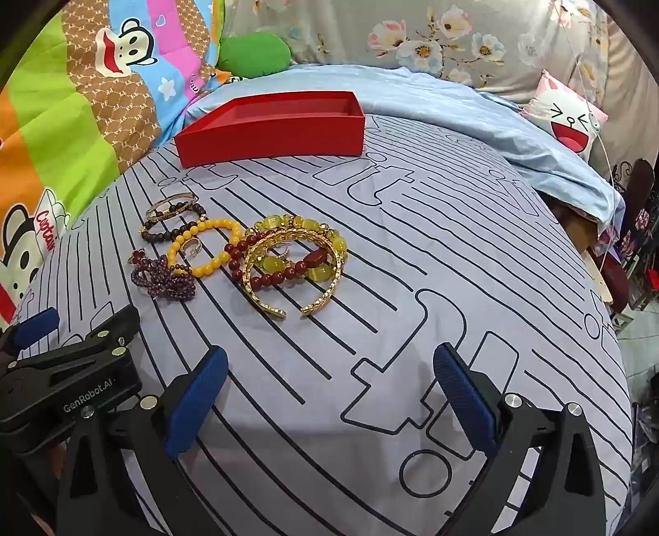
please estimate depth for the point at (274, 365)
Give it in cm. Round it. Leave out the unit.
12
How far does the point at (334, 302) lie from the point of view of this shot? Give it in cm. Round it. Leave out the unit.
15
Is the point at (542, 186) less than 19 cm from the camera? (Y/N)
N
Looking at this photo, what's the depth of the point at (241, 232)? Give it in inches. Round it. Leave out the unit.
7
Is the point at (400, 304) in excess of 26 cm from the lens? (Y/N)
N
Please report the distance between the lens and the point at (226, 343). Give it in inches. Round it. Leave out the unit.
5
